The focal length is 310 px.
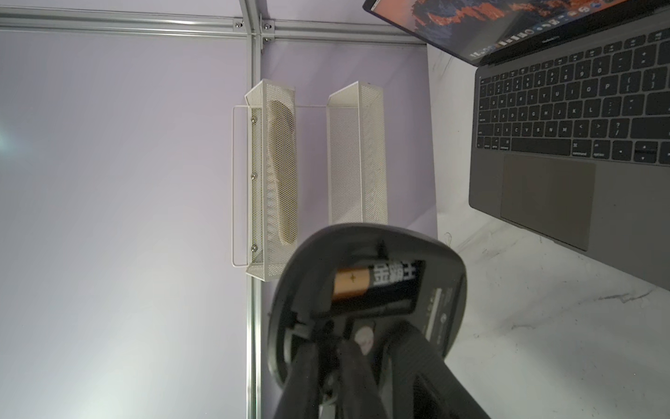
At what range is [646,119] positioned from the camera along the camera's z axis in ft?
0.877

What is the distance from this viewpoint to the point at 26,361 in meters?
0.632

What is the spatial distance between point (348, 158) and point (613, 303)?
0.459 m

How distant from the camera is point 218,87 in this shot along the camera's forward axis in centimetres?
66.5

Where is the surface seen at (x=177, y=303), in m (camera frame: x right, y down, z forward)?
(-0.329, 0.180, 0.665)

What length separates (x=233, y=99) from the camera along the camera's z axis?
67.0 centimetres

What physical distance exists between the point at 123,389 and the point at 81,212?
0.345m

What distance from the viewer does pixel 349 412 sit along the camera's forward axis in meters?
0.072

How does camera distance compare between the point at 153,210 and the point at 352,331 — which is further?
the point at 153,210

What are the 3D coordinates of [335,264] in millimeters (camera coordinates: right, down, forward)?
(0, 16, 102)

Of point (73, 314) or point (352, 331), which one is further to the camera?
point (73, 314)

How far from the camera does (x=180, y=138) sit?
0.658 meters

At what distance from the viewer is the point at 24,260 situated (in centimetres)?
62.6

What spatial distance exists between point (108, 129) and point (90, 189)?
12.2 centimetres

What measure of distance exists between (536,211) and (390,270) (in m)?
0.369

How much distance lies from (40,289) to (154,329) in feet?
0.771

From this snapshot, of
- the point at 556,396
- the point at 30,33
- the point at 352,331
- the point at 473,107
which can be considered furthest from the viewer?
the point at 30,33

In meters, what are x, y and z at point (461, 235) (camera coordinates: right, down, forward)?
(0.234, 0.043, 0.596)

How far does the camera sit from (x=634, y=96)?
0.274 meters

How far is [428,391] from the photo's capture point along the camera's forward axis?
0.426ft

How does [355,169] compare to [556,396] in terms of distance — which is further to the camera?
[355,169]

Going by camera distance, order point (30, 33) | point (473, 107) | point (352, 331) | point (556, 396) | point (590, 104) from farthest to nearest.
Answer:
point (30, 33) > point (473, 107) > point (556, 396) > point (590, 104) > point (352, 331)

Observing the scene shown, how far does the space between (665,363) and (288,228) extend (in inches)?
18.24
